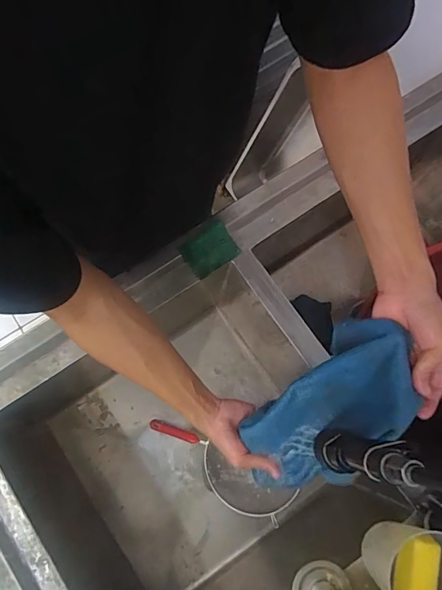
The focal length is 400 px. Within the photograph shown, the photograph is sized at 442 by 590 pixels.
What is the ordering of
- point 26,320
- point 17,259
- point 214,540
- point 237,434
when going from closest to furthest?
point 17,259
point 237,434
point 214,540
point 26,320

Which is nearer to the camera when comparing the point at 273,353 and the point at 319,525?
the point at 319,525

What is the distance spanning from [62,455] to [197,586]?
0.41m

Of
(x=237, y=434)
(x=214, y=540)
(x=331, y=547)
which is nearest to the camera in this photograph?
(x=237, y=434)

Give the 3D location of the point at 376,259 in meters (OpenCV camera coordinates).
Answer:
(0.173, -0.037, 0.464)

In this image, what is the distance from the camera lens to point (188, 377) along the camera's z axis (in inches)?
21.30

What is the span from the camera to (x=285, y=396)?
1.758 feet

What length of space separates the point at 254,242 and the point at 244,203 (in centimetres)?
7.2

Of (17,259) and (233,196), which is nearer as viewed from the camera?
(17,259)

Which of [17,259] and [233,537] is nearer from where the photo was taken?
[17,259]

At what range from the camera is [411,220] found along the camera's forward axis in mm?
443

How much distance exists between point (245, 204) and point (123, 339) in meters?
0.37

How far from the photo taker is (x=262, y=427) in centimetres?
54.5

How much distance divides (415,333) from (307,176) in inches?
15.64

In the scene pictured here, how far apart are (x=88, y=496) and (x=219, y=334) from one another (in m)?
0.48

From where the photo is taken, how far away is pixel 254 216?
0.73 m

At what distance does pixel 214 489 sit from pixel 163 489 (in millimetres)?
117

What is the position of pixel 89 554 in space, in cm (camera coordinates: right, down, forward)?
(-26.9, 52.9, 75.1)

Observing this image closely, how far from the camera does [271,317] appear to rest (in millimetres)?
689

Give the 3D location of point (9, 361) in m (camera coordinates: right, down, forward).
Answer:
(-0.339, 0.108, 0.605)

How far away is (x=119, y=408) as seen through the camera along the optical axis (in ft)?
2.93

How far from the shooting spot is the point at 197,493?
857 millimetres

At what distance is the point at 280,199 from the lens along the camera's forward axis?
2.435 ft
